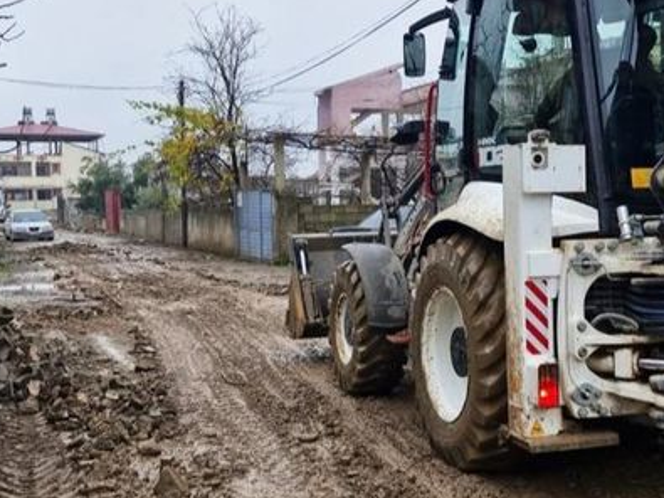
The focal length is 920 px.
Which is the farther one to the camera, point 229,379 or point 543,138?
point 229,379

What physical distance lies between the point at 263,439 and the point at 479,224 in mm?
2211

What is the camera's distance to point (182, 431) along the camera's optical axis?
20.5 feet

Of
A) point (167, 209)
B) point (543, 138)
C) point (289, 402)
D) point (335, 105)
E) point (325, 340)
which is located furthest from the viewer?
point (335, 105)

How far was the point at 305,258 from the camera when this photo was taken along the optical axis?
8511mm

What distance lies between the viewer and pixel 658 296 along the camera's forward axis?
4171mm

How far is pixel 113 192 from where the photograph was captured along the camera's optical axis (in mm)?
46141

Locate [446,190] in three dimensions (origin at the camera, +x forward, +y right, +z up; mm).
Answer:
(6034, 757, 384)

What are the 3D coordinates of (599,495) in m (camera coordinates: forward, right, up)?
(4.64, 1.37, -1.26)

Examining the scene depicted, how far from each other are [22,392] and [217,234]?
19.0 metres

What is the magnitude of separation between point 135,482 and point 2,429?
1.67 m

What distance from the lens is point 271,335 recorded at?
10.4m

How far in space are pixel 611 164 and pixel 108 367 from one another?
18.1 ft

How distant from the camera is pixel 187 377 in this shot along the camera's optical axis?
26.4 ft

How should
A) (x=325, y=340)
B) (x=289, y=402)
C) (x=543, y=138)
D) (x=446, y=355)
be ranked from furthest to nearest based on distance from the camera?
(x=325, y=340), (x=289, y=402), (x=446, y=355), (x=543, y=138)

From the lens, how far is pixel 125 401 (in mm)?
6911

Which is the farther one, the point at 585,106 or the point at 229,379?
the point at 229,379

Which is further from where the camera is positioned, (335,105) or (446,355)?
(335,105)

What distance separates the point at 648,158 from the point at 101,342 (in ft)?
23.2

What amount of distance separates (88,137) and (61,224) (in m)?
25.4

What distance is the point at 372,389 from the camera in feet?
22.6

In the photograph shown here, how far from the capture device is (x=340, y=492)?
4.94 metres

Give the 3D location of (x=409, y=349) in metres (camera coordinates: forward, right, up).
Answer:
(6.07, 0.51, -0.66)
